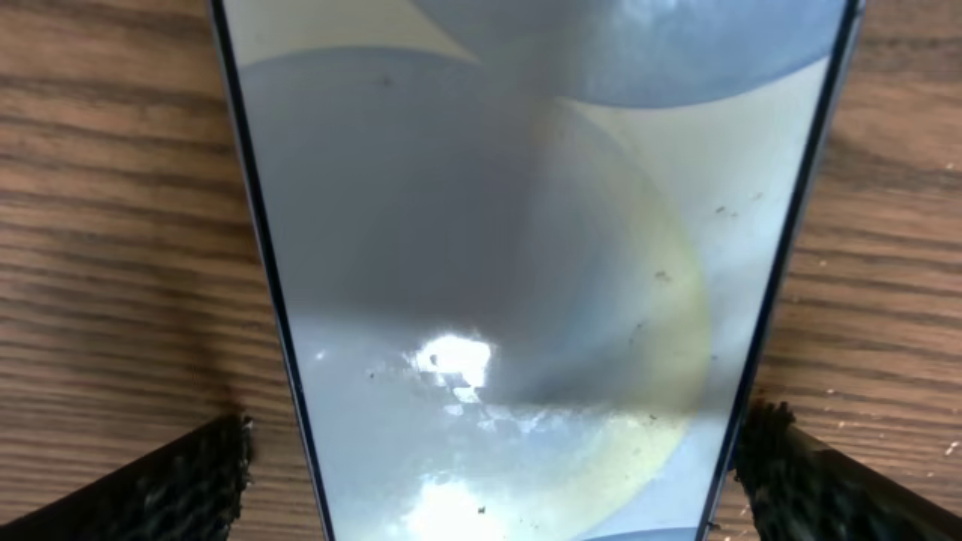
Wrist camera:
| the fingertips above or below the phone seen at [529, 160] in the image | below |
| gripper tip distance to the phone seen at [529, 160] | 2.3 in |
